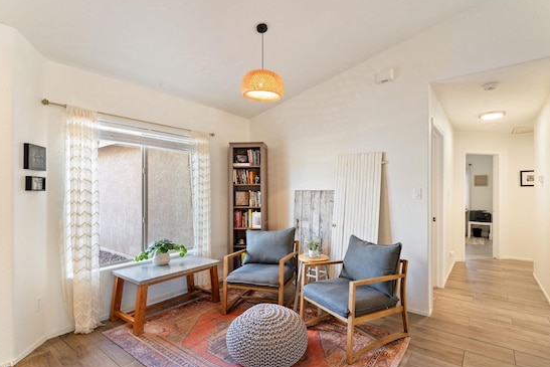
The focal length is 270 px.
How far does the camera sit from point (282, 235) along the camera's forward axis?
3.35m

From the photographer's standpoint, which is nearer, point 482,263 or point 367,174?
point 367,174

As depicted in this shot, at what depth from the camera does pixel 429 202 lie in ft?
9.35

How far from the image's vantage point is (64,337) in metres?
2.58

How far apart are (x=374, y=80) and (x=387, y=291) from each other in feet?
7.78

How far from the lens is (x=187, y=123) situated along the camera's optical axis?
3746 mm

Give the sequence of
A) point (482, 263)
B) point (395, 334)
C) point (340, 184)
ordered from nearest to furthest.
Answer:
point (395, 334) → point (340, 184) → point (482, 263)

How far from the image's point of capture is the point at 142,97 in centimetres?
329

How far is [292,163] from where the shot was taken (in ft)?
13.4

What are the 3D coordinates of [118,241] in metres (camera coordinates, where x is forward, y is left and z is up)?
(3.19, 1.76, -0.66)

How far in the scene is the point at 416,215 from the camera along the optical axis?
289 cm

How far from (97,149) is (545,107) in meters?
5.25

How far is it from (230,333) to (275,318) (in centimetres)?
36

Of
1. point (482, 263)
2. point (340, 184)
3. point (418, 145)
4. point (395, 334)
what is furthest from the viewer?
point (482, 263)

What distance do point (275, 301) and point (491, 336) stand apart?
2.16 meters

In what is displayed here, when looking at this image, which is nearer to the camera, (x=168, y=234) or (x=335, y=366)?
(x=335, y=366)

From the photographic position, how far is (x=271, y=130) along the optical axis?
4334 mm

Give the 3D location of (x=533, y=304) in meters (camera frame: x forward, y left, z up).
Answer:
(2.98, -3.03, -1.41)

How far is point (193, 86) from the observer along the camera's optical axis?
3445mm

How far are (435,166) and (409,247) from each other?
1.36 meters

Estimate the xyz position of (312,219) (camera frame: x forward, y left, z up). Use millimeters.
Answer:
(3759, -526, -505)

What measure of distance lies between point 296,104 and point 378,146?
1.43m

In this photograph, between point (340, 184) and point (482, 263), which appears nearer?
point (340, 184)
